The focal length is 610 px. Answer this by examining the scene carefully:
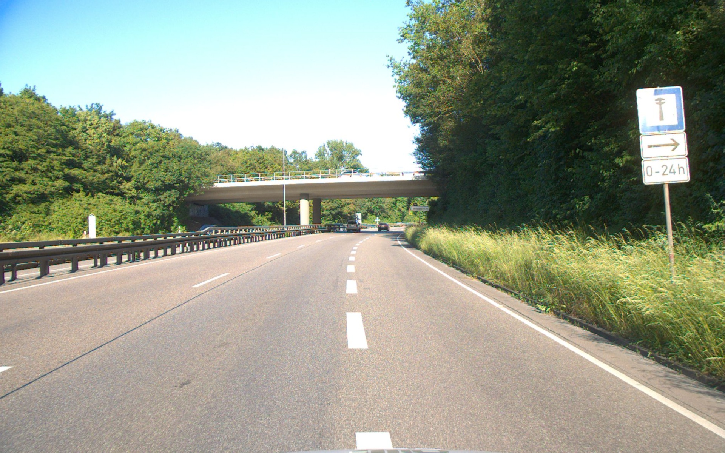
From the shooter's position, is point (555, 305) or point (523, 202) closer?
point (555, 305)

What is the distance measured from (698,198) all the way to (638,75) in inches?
150

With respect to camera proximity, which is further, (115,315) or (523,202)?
(523,202)

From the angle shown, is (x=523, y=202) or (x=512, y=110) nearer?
(x=512, y=110)

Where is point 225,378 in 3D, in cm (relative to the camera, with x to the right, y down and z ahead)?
(-141, 146, 601)

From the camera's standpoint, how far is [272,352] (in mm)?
7196

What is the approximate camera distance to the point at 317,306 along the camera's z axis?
36.7 feet

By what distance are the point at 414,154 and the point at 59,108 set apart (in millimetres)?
46066

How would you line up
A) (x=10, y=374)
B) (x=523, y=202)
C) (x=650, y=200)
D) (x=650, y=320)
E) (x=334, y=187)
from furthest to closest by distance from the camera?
(x=334, y=187), (x=523, y=202), (x=650, y=200), (x=650, y=320), (x=10, y=374)

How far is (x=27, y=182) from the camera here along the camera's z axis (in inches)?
2483

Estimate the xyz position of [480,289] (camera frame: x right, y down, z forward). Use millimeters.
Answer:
(2622, 1500, 14334)

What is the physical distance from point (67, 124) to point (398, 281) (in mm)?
63659

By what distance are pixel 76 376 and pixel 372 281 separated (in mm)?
10450

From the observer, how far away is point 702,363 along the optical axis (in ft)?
21.3

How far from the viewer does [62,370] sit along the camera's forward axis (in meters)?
6.25

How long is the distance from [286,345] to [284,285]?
7.04 meters

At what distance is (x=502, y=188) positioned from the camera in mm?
28268

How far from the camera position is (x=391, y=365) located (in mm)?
6664

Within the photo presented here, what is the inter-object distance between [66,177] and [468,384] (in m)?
70.6

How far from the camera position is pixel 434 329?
8.99m

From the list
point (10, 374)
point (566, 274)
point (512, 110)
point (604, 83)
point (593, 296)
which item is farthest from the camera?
point (512, 110)

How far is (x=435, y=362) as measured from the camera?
6.84 metres

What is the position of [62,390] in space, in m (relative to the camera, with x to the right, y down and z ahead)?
(-2.76, 1.44, 5.49)
